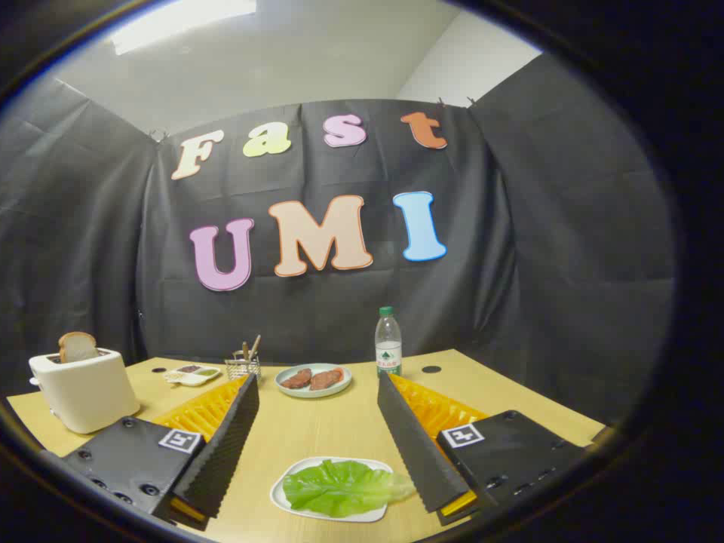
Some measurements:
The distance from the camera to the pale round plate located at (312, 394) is 20.1 inches.
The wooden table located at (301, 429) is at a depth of 14.9 inches.
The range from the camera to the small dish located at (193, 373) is 22.6 inches.
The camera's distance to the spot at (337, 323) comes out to 35.9 inches.
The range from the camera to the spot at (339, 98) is 42.7 inches.
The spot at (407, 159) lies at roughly 39.4 inches from the camera.
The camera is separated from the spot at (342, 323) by 36.0 inches.
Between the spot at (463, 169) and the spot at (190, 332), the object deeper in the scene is the spot at (463, 169).
